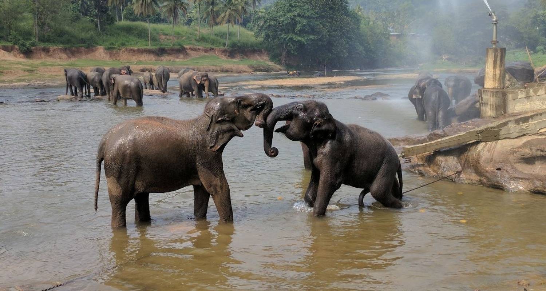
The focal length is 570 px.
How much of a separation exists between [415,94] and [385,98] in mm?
7812

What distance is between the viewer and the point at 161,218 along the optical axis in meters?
6.84

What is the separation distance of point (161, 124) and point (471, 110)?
986 cm

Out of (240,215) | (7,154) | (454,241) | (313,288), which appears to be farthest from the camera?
(7,154)

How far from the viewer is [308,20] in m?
68.1

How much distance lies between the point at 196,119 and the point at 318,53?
65596 millimetres

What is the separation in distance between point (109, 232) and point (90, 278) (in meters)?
1.27

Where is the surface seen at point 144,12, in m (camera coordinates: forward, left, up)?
(56.34, 12.78, 13.18)

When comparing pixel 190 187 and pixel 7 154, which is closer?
pixel 190 187

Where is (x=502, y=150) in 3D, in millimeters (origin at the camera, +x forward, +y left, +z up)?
(7766, -3137, -72)

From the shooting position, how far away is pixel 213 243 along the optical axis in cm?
583

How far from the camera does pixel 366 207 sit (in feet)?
23.7

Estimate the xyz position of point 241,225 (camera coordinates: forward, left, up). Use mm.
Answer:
(6488, 360, -914)

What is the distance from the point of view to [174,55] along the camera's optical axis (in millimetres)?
56969

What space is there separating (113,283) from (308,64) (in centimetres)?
6676

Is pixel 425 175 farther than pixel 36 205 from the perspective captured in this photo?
Yes

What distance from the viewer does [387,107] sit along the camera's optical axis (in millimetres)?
19922

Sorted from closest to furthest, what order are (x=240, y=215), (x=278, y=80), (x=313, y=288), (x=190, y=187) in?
(x=313, y=288) → (x=240, y=215) → (x=190, y=187) → (x=278, y=80)

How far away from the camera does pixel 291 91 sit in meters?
31.1

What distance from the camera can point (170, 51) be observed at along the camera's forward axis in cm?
5681

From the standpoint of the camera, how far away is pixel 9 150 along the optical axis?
11570 mm

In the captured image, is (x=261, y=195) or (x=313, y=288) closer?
(x=313, y=288)

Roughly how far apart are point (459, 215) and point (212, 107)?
10.6ft
